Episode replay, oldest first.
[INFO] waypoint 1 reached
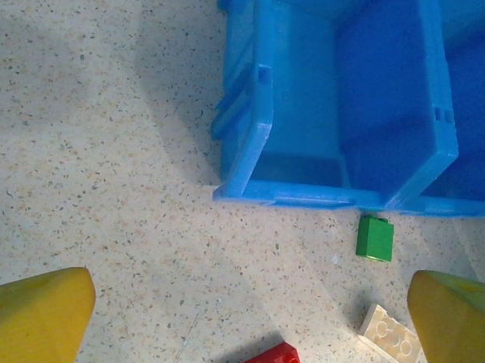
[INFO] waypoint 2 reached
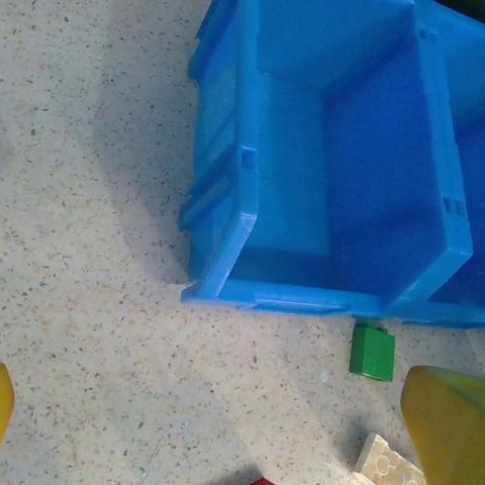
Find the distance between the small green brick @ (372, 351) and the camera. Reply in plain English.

Somewhere near 0.319 meters.

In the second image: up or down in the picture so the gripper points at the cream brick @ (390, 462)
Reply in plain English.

Down, in its own frame.

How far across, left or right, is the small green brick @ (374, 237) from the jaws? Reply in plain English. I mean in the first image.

Maybe 0.123 meters right.

